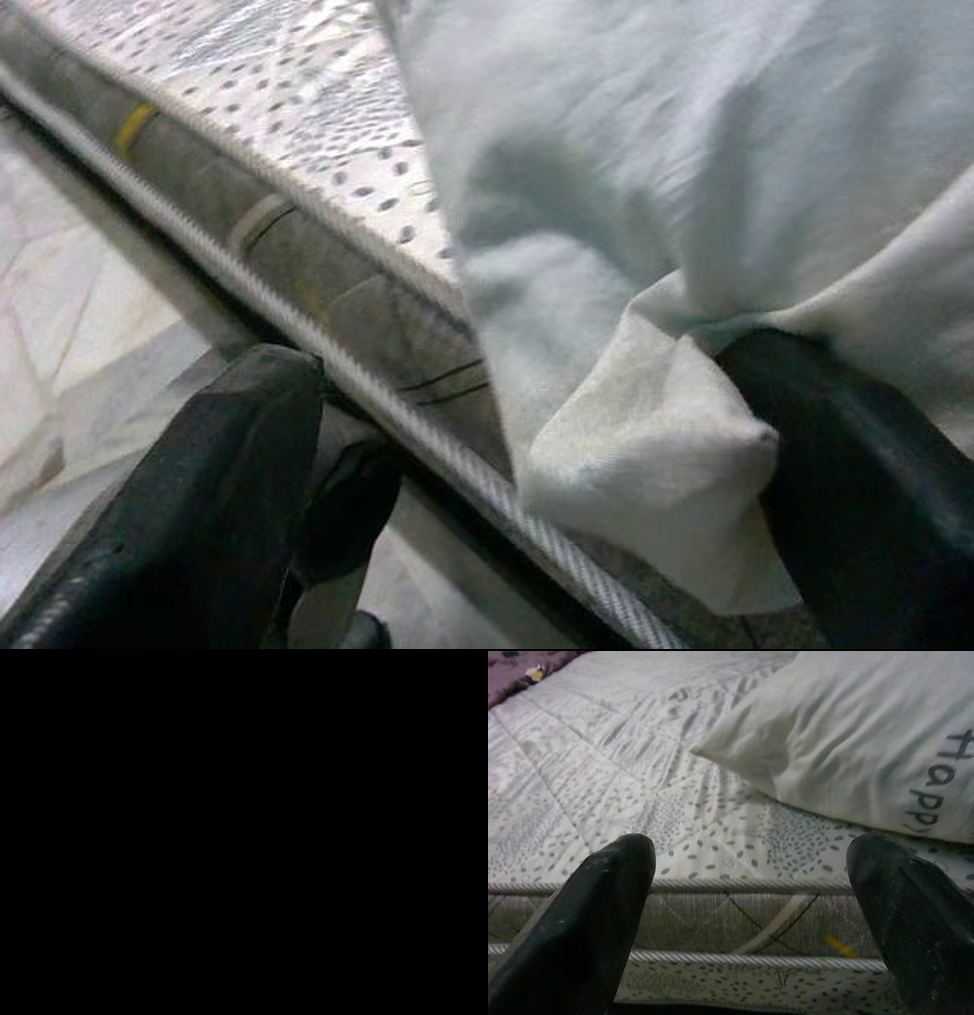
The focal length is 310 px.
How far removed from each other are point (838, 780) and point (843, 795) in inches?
0.57

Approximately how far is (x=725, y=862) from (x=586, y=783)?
0.264 metres

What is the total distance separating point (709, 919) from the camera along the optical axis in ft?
0.860

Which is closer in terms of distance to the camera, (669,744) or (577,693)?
(669,744)

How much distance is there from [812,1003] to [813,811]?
0.203 m

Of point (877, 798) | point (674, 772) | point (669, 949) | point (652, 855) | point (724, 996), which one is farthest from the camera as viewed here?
point (674, 772)

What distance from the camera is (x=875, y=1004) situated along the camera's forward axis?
0.310 metres

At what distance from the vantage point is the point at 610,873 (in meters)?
0.070

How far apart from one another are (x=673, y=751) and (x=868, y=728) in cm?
29.9

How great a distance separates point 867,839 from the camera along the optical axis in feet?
0.309

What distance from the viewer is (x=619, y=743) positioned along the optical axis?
0.512 m

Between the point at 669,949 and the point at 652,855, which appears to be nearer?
the point at 652,855

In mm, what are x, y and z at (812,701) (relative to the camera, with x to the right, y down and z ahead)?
(63, -105, 246)

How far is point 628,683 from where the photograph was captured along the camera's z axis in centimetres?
78.6

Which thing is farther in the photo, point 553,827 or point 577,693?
point 577,693

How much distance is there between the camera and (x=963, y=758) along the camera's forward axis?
0.625ft

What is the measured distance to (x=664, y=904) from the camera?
0.267 metres

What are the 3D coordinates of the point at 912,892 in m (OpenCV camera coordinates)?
(0.039, 0.013, 0.067)

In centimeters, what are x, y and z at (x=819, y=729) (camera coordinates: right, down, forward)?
(6.8, -8.2, 24.6)

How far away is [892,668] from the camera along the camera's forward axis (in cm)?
21.9

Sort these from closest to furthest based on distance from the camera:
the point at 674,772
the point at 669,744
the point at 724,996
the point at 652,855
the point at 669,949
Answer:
the point at 652,855
the point at 669,949
the point at 724,996
the point at 674,772
the point at 669,744

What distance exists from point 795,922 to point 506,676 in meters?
1.184

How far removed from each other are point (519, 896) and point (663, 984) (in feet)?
0.552
